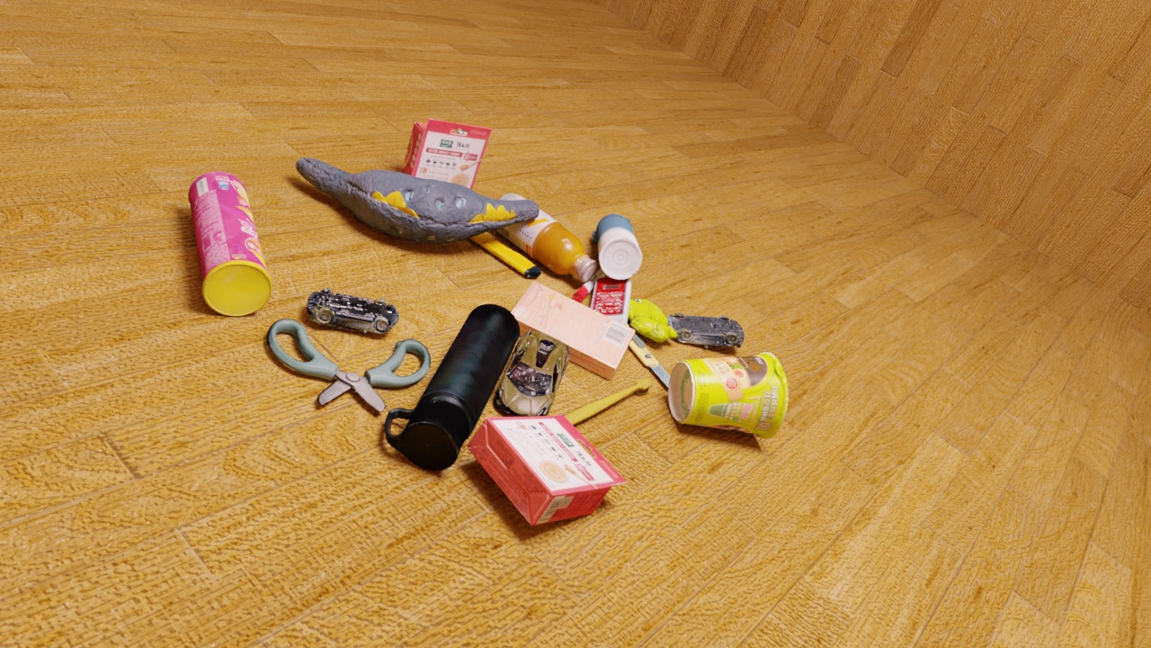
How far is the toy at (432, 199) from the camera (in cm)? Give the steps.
Opposite edges: (296, 167), (536, 218)
Actual size across the view ~ 34.9 cm
Size in pixels = sqrt((536 - 296)**2 + (218 - 167)**2) = 245 px
Focal length ~ 830 px
Distance from the camera = focal length * actual size / size in pixels = 830 * 34.9 / 245 = 118.2 cm
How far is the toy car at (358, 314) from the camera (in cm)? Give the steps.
Opposite edges: (307, 302), (398, 322)
Actual size across the view ~ 10.9 cm
Size in pixels = sqrt((398 - 307)**2 + (322 - 302)**2) = 93 px
Distance from the camera = focal length * actual size / size in pixels = 830 * 10.9 / 93 = 97.3 cm
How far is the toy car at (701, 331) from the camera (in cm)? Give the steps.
Opposite edges: (671, 327), (743, 330)
Actual size across the view ~ 10.8 cm
Size in pixels = sqrt((743 - 671)**2 + (330 - 327)**2) = 72 px
Distance from the camera = focal length * actual size / size in pixels = 830 * 10.8 / 72 = 124.5 cm
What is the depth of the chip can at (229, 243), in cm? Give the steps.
Opposite edges: (219, 171), (240, 315)
Actual size across the view ~ 17.0 cm
Size in pixels = sqrt((240 - 219)**2 + (315 - 171)**2) = 146 px
Distance from the camera = focal length * actual size / size in pixels = 830 * 17.0 / 146 = 96.6 cm
